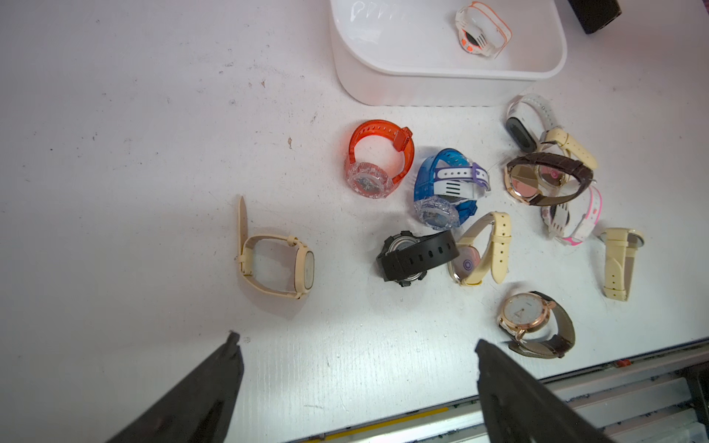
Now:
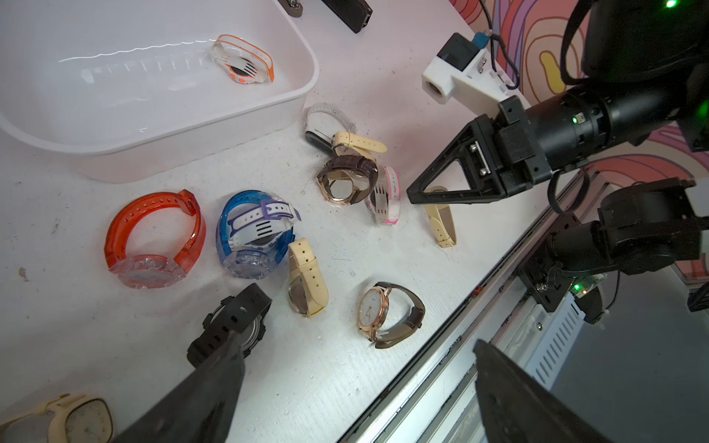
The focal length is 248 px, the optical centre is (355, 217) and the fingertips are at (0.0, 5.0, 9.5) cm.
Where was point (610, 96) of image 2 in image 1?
out of view
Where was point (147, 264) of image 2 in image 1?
[377, 174]
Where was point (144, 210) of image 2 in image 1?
[372, 131]
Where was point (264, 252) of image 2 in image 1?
[452, 209]
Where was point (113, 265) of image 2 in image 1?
[352, 163]
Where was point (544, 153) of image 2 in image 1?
out of view
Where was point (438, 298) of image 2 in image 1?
[581, 343]
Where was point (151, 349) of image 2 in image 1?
[344, 239]
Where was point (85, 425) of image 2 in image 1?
[307, 267]
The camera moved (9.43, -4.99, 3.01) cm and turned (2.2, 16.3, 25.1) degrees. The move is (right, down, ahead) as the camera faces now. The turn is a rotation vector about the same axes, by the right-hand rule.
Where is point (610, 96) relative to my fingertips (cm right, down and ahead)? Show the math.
In image 1: out of view, so can't triangulate
Estimated depth ≈ 18.7 cm
Right of the camera ≈ 19.3 cm
Down from the camera ≈ -8.6 cm
From the fingertips = (right, down, depth) - fingertips = (19.3, -8.6, 18.7) - (0.0, 5.0, 9.5) = (19.3, -13.6, 9.2) cm
Would closing now pinch that exact spot? no
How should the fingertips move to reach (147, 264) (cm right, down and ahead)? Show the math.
In image 1: (377, 174)
Lens distortion: small
Corrected for the turn = (377, 174) rotated by (-2.2, -16.3, -25.1) degrees = (289, 193)
Parallax in x = 289 - 147 = 142 px
Pixels from centre = 289 - 355 = -66 px
Depth = (focal length · move right - pixels from centre · move ahead) / parallax = (248 · 9.43 - (-66) · 3.01) / 142 = (2338.64 - (-198.66)) / 142 = 2537.3 / 142 = 17.9 cm
Right of the camera ≈ -15.0 cm
Down from the camera ≈ 3.2 cm
From the fingertips = (right, down, depth) - fingertips = (-15.0, 3.2, 17.9) - (0.0, 5.0, 9.5) = (-15.0, -1.8, 8.4) cm
Would closing now pinch that exact spot? no
